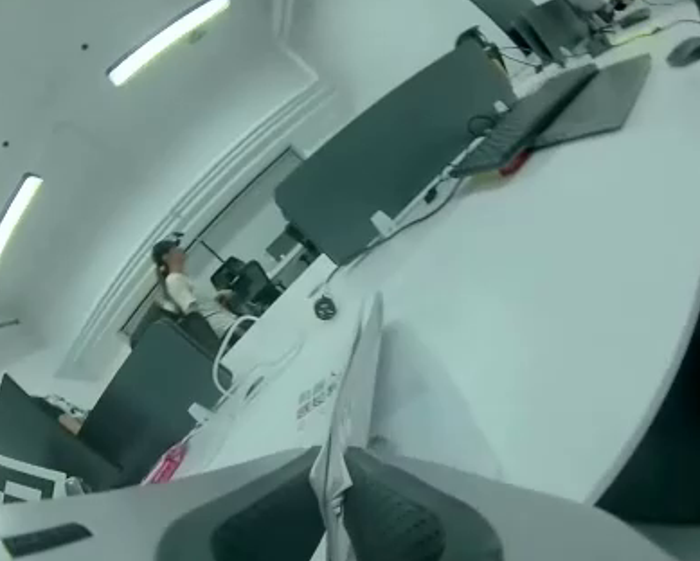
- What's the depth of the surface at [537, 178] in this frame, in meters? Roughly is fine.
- around 0.34 meters
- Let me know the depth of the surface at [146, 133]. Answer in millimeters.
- around 2544 millimeters
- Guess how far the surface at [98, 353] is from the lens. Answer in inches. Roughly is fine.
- around 109 inches
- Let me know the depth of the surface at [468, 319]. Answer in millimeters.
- around 241 millimeters
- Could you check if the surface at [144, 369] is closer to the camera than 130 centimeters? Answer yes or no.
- yes
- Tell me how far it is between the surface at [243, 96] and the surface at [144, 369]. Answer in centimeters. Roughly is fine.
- around 347 centimeters
